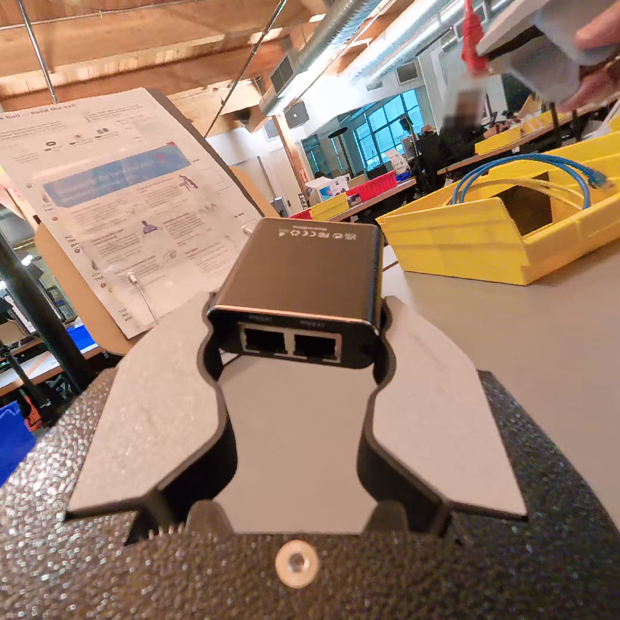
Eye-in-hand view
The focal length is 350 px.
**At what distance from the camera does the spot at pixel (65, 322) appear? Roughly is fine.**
7 ft

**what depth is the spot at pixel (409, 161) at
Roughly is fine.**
17 ft

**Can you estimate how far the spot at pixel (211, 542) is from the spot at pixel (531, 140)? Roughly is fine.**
12 ft

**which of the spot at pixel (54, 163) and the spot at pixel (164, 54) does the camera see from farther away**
The spot at pixel (164, 54)

